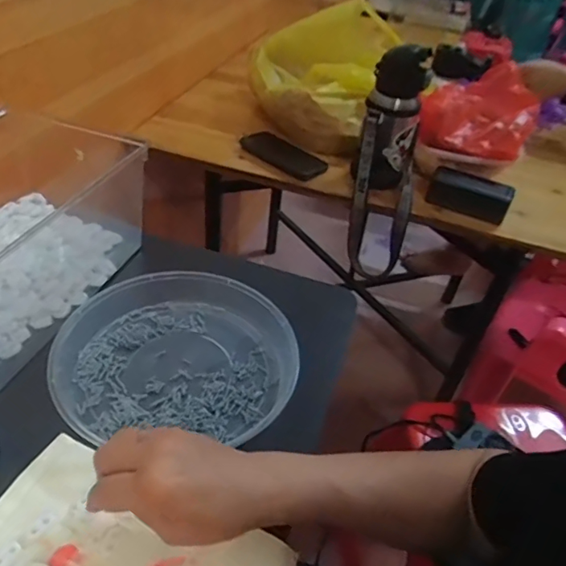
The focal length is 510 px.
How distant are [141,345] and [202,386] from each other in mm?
86

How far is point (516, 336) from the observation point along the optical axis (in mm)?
1239

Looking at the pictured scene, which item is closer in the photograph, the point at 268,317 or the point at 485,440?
the point at 268,317

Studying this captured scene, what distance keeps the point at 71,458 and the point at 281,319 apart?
0.807ft

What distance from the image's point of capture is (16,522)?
15.63 inches

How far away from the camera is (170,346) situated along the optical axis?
0.552m

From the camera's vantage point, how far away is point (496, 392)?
1218mm

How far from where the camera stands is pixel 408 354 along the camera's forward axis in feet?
5.537

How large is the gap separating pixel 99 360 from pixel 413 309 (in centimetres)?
148.4

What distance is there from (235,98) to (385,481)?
100.7 cm

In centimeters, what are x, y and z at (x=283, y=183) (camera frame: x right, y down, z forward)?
(0.1, -17.5, 89.4)

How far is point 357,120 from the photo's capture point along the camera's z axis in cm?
92.7

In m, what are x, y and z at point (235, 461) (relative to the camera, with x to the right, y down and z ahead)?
(-0.034, 0.129, 0.367)

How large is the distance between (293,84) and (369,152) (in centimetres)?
30.2

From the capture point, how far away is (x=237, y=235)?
1978 mm

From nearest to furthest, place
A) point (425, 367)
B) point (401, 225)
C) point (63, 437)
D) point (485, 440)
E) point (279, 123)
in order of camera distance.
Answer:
point (63, 437)
point (485, 440)
point (401, 225)
point (279, 123)
point (425, 367)

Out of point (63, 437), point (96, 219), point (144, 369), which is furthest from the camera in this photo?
point (96, 219)

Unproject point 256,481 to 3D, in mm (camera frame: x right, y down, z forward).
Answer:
(-19, 141, 361)

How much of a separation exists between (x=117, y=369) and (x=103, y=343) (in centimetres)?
3.7

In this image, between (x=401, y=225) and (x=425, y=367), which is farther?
(x=425, y=367)

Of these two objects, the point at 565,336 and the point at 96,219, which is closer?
the point at 96,219

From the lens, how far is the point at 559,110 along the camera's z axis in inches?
45.63

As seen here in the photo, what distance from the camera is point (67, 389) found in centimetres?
48.7
